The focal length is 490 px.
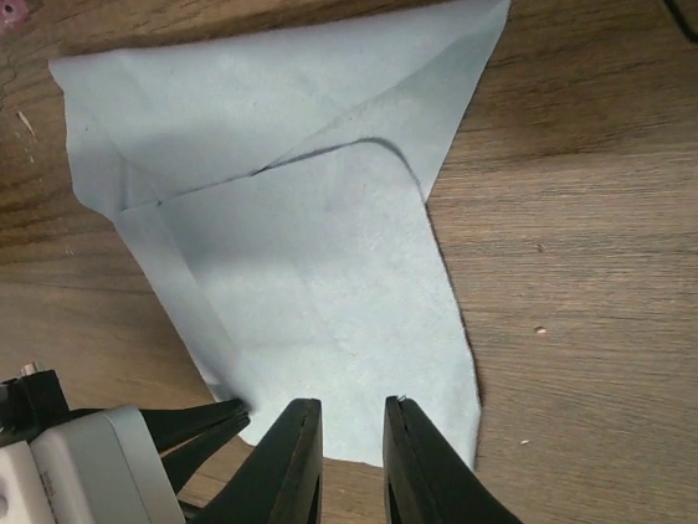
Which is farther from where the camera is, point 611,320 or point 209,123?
point 209,123

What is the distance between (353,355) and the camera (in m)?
0.183

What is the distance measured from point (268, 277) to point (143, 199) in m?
0.060

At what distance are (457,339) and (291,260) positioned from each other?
63 mm

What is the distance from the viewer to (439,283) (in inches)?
5.87

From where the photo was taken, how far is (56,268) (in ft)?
0.814

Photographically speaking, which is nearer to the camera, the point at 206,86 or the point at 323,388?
the point at 206,86

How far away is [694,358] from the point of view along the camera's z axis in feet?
0.415

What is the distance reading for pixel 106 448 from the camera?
0.120 m

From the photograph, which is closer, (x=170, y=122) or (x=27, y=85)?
(x=170, y=122)

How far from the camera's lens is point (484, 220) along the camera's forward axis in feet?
0.433

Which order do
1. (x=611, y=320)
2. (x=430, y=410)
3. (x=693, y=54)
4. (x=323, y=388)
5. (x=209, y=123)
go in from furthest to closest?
(x=323, y=388) > (x=430, y=410) > (x=209, y=123) > (x=611, y=320) > (x=693, y=54)

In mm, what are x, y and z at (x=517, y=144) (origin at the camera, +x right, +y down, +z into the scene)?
(41, -29, 118)

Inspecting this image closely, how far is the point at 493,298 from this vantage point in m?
0.144

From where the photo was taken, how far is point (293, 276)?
6.88 inches

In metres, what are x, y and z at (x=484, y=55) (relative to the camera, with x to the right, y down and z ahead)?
(0.031, -0.048, 0.110)

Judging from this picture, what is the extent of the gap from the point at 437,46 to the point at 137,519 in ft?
0.445

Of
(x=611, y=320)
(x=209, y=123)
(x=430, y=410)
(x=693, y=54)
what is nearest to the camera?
(x=693, y=54)

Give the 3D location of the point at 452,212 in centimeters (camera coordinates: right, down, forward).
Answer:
(2.9, -1.4, 13.5)

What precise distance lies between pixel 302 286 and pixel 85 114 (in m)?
0.105

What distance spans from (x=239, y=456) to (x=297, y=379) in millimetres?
92

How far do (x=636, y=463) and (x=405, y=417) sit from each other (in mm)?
112

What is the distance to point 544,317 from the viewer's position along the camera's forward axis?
0.457 ft
